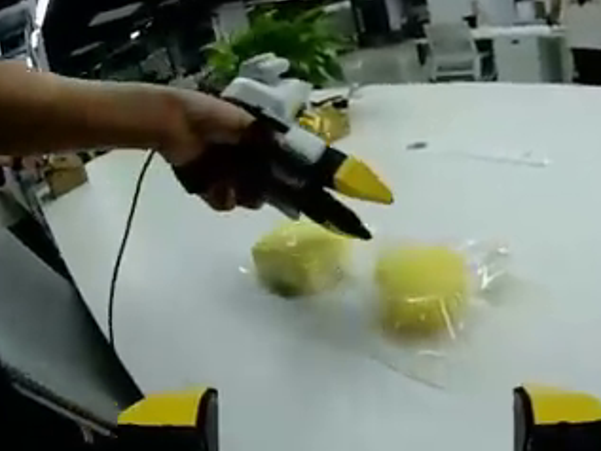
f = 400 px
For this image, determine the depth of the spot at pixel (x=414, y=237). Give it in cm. It's about 44.1 cm away.
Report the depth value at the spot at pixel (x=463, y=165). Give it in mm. 577 mm or so.
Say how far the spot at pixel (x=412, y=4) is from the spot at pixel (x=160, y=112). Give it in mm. Just about 5745 mm.
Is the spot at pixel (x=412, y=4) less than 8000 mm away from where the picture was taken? Yep
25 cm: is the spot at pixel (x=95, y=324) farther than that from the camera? Yep
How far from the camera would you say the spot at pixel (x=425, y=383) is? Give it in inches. 10.4 in, roughly.
